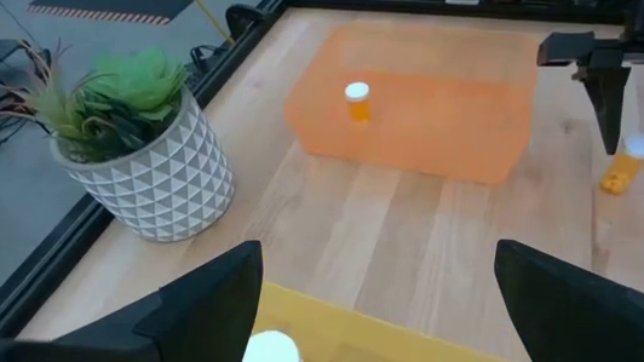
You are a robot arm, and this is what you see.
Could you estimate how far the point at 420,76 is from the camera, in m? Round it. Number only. 0.53
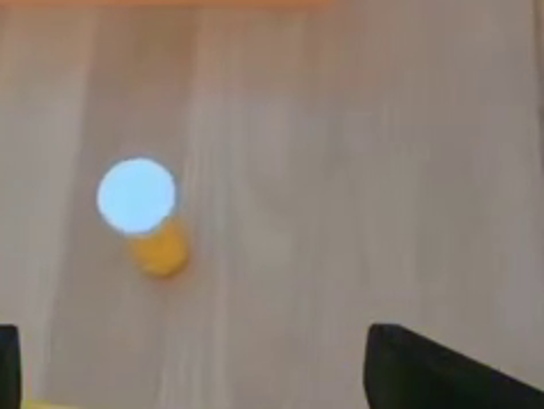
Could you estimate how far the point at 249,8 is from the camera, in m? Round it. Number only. 0.34
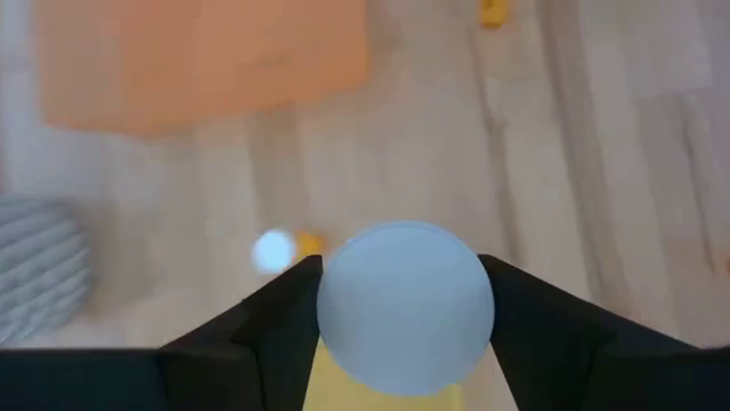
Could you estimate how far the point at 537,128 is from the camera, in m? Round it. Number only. 0.25
